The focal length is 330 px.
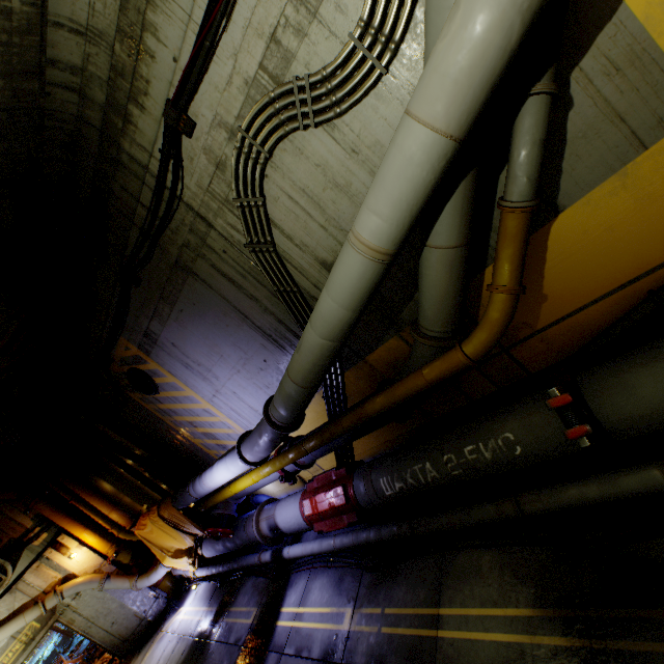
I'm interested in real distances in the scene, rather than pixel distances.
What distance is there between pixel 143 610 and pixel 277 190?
44.4 feet

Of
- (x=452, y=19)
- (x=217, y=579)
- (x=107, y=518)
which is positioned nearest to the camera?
(x=452, y=19)

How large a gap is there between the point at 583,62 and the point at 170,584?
608 inches

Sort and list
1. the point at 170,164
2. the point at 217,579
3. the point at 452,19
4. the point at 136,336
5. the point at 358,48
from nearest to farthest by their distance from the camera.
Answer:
the point at 452,19
the point at 358,48
the point at 170,164
the point at 136,336
the point at 217,579

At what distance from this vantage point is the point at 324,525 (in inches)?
230

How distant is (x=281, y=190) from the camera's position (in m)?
4.07

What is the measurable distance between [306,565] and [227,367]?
3966 mm

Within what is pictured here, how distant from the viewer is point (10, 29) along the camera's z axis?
3260 mm

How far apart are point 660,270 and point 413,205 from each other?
2705 mm

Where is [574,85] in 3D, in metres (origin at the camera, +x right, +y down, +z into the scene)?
(2.00, -2.03, 2.73)

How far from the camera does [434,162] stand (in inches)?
91.7

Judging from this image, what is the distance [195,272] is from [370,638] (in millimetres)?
5538

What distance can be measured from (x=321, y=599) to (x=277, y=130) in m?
6.64

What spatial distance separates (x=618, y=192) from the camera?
3.02 metres

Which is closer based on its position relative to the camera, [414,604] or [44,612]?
[414,604]

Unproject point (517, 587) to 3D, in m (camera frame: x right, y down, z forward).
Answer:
(1.77, 2.44, 3.17)

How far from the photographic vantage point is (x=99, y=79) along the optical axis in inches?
158

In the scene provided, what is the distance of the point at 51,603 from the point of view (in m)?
9.40

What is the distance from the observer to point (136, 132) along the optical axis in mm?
4281

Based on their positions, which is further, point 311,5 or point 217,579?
point 217,579

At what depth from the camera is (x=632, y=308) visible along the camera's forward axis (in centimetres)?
336

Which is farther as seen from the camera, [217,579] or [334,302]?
[217,579]

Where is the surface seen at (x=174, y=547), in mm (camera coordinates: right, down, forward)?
(-4782, 6550, 10102)
